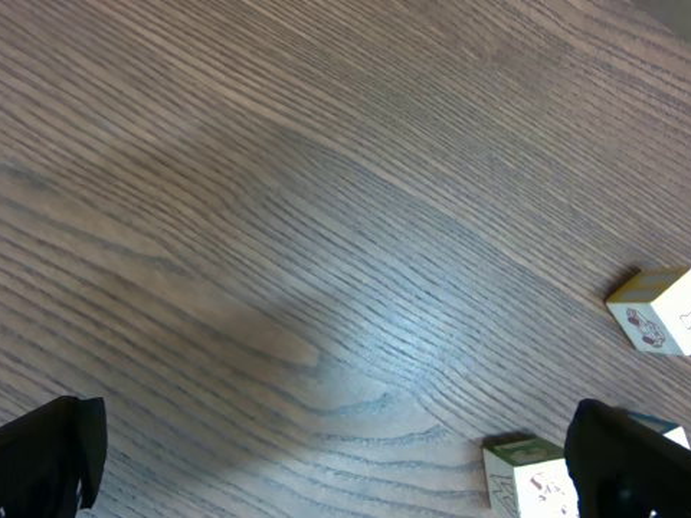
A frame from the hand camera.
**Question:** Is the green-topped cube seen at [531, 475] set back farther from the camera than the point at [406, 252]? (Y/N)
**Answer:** N

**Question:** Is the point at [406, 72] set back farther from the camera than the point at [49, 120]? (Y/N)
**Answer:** Y

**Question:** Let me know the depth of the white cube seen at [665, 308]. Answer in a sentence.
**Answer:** The z-distance from the camera to the white cube seen at [665, 308] is 0.222 m.

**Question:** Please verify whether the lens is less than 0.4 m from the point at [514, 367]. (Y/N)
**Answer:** Y

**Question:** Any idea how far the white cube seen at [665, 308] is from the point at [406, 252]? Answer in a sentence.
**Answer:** The direct distance between the white cube seen at [665, 308] and the point at [406, 252] works out to 0.121 m.

